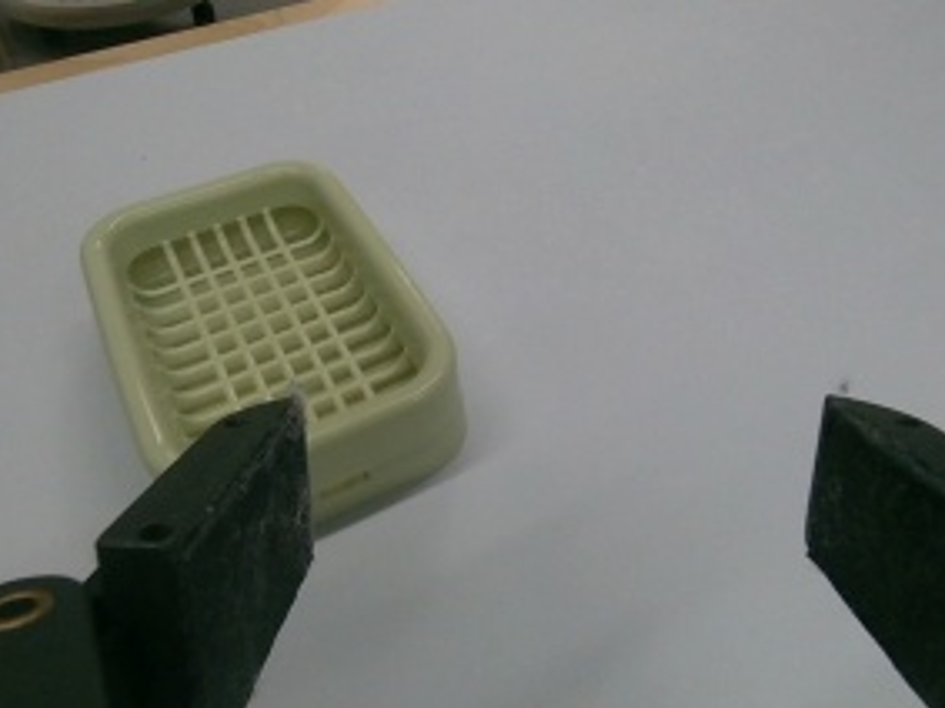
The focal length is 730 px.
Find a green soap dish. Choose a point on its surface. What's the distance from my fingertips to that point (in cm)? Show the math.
Where the fingertips would meet: at (546, 449), depth: about 11.4 cm
Green soap dish: at (272, 328), depth: about 22.8 cm
Ahead = object depth - fingertip depth = 22.8 - 11.4 = 11.4 cm
Right of the fingertips: about -7.6 cm
Down from the fingertips: about -3.0 cm
Distance = sqrt(ahead^2 + right^2 + down^2) = sqrt(11.4^2 + (-7.6)^2 + (-3.0)^2) = 14.0 cm
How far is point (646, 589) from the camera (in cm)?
18.6
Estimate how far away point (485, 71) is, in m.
0.36
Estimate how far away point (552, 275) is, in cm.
26.2
